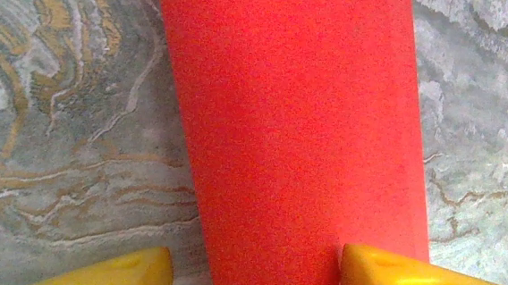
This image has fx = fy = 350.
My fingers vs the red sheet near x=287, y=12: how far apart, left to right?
Right by 0.8 cm
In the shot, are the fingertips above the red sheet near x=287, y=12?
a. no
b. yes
a. no
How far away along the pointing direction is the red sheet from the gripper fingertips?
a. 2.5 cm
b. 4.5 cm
a. 2.5 cm
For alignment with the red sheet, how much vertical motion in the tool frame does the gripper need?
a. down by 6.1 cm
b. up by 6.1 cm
b. up by 6.1 cm
